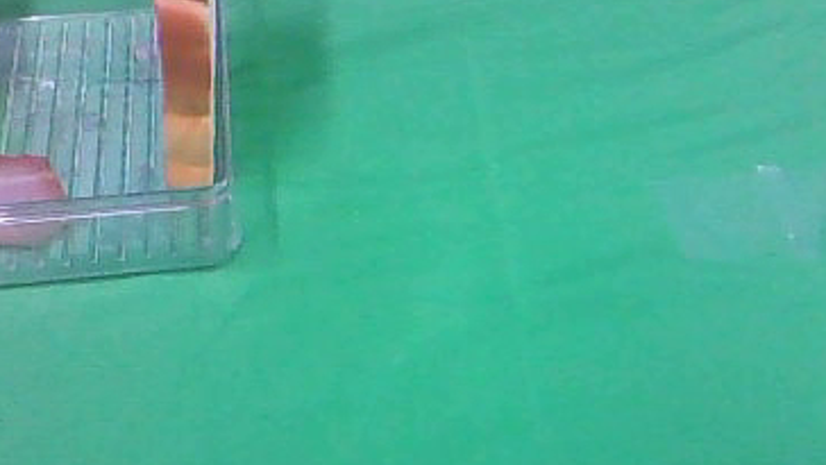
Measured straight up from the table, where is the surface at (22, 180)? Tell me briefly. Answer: It's 1.6 cm up.
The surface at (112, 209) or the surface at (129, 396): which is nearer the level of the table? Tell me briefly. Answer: It's the surface at (129, 396).
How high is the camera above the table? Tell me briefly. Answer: The camera is at 34.6 cm.
